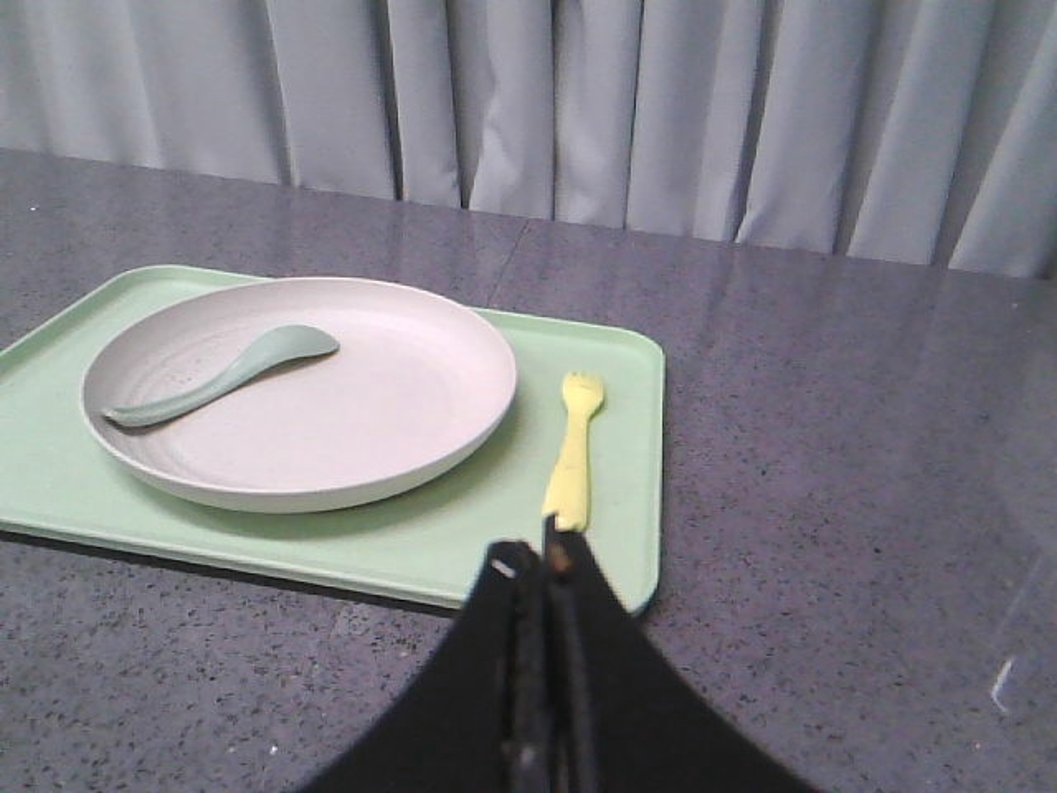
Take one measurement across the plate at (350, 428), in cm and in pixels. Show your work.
Actual size ≈ 21.7 cm
Edges: (81, 394), (512, 394)
Size in the image = 512 − 81 = 431 px
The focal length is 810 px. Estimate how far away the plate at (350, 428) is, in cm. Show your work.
Distance = focal length × actual size / size in the image = 810 × 21.7 / 431 = 40.8 cm
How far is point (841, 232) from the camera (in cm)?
77.4
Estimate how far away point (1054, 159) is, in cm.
67.8
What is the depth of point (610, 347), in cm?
55.1
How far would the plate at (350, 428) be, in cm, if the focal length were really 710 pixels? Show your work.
Distance = focal length × actual size / size in the image = 710 × 21.7 / 431 = 35.7 cm
